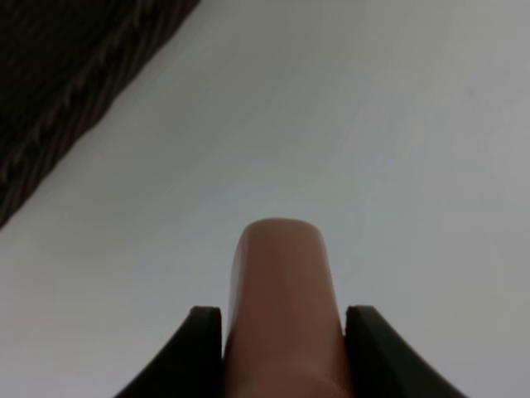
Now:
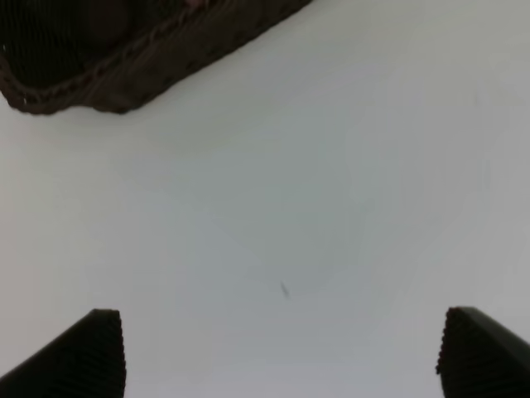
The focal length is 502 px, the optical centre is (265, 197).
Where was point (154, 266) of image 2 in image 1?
[111, 357]
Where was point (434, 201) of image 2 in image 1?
[437, 212]
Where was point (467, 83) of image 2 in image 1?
[462, 42]
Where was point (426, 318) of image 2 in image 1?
[443, 346]
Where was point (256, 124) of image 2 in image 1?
[188, 157]
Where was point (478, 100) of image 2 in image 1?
[479, 65]
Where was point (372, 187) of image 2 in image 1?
[357, 209]
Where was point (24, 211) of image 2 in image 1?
out of view
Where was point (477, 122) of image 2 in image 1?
[480, 96]
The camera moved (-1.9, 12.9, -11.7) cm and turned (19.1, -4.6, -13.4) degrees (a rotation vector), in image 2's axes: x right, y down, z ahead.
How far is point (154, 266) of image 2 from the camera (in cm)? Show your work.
Match in image 1: (111, 357)
Lens distortion: small
Without the rotation = (111, 357) rotated by (-19.1, 4.6, 13.4) degrees = (74, 517)
Disparity in y = 517 − 266 = 251 px
Pixels from centre = 517 − 197 = 320 px
Depth = (focal length × move down − pixels from centre × move ahead) / disparity = (502 × 12.9 − 320 × (-11.7)) / 251 = (6475.8 − (-3744)) / 251 = 10219.8 / 251 = 40.7 cm
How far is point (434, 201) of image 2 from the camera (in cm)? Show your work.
Match in image 1: (437, 212)
Lens distortion: small
Without the rotation = (437, 212) rotated by (-19.1, 4.6, 13.4) degrees = (470, 441)
Disparity in y = 441 − 201 = 240 px
Pixels from centre = 441 − 197 = 244 px
Depth = (focal length × move down − pixels from centre × move ahead) / disparity = (502 × 12.9 − 244 × (-11.7)) / 240 = (6475.8 − (-2854.8)) / 240 = 9330.6 / 240 = 38.9 cm
